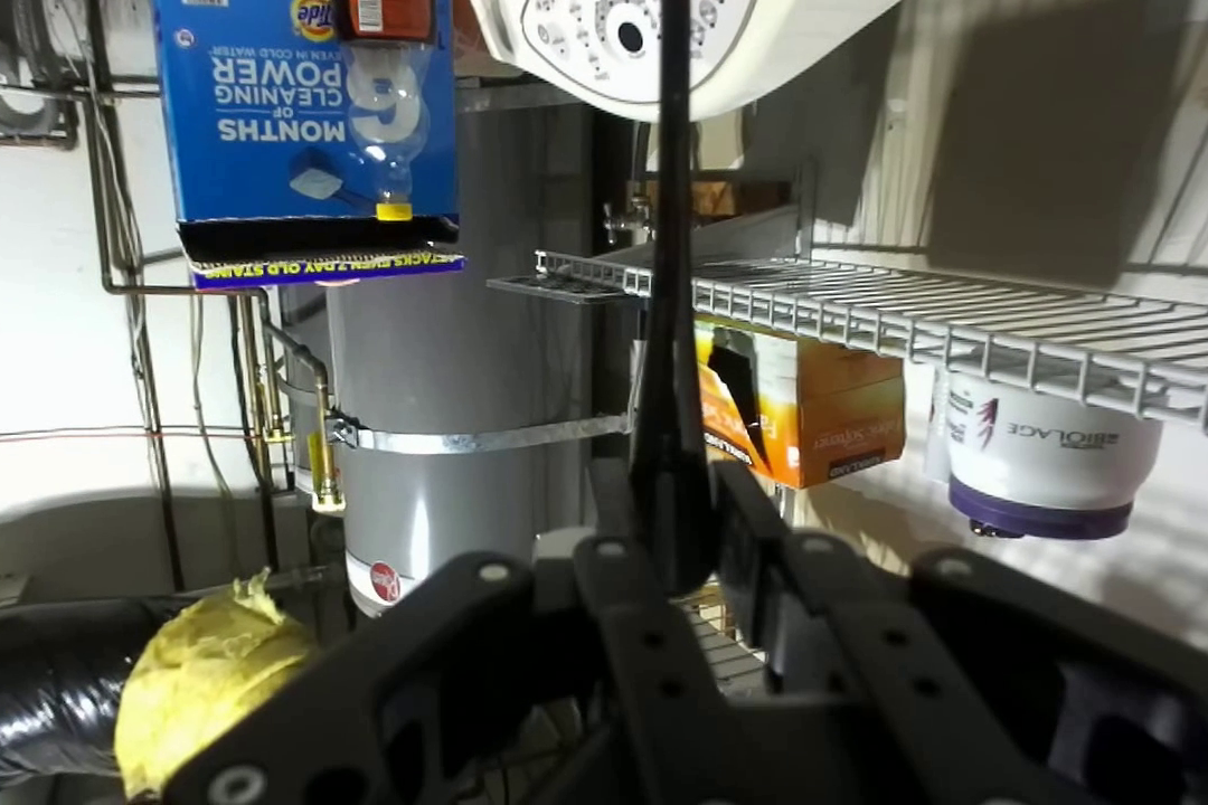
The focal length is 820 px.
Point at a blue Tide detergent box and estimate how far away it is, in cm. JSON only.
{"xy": [309, 110], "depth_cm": 84.9}
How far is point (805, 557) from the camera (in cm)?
12.5
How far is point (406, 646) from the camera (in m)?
0.102
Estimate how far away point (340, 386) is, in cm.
149.6
